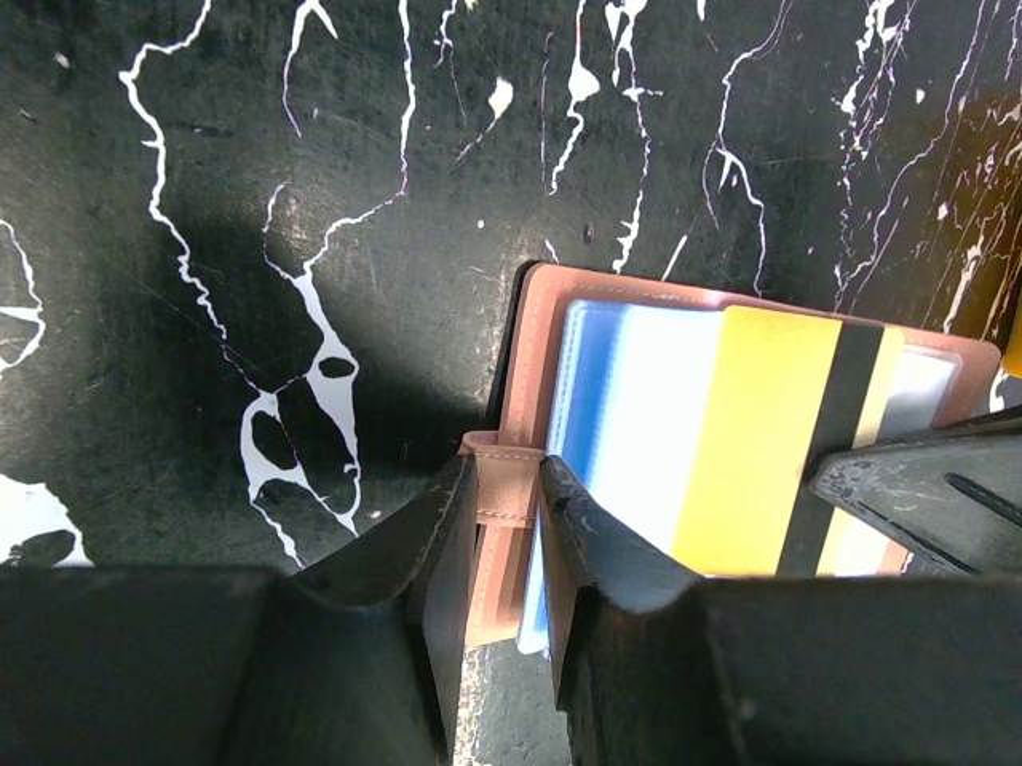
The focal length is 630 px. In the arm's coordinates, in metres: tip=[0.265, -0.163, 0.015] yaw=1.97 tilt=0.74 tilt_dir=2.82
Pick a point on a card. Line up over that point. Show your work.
Card: pixel (751, 449)
Where the gripper would land: (501, 466)
Gap right in the image ≈ 0.079 m
Gap up in the image ≈ -0.010 m (measured parallel to the ground, though from here the point appears above the landing spot)
Image right, in the arm's axes = (cos(yaw), sin(yaw)) = (cos(1.97), sin(1.97)) = (-0.389, 0.921)
Image up, in the arm's axes = (-sin(yaw), cos(yaw)) = (-0.921, -0.389)
Move = gap right × image right + gap up × image up = 0.079 × (-0.389, 0.921) + (-0.010) × (-0.921, -0.389) = (-0.022, 0.077) m
Target = tip + move = (0.265, -0.163) + (-0.022, 0.077) = (0.243, -0.086) m
Distance to move = √((-0.022)² + 0.077²) = 0.080 m
Lined up before the move (within 0.02 m)? 0.080 ≥ 0.02, so no
